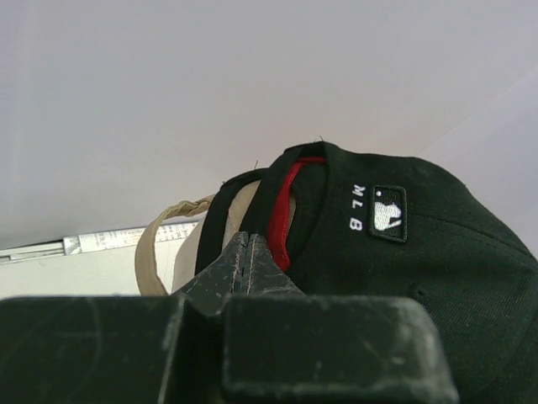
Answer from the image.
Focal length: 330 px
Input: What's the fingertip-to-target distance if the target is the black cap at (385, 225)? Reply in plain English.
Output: Straight-line range from the fingertips to the black cap at (385, 225): 0.060 metres.
